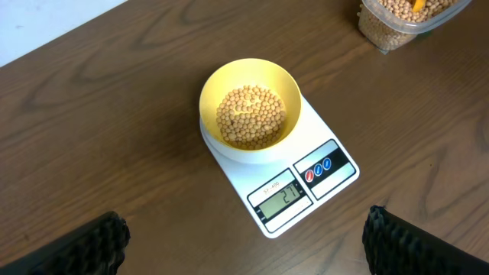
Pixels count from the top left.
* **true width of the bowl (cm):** 12
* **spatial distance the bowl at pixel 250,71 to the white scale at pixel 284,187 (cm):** 16
